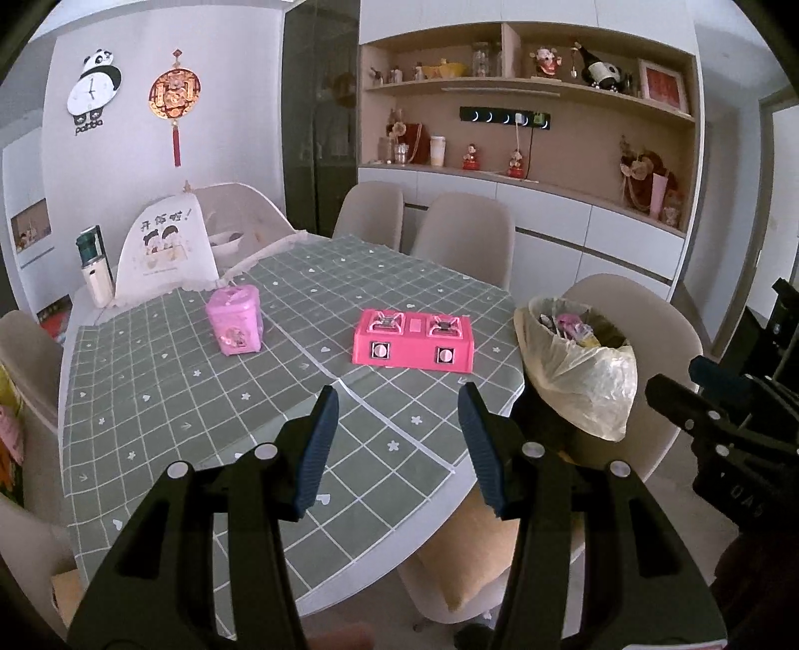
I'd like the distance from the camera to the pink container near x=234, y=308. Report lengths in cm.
40.3 cm.
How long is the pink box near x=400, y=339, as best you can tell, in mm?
I'd put the pink box near x=400, y=339 at 174 mm.
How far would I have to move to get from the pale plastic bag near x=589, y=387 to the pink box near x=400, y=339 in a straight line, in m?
My estimate is 0.295 m.
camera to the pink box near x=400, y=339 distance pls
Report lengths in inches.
17.3 in from the camera.
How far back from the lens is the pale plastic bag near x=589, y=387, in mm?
383 mm.
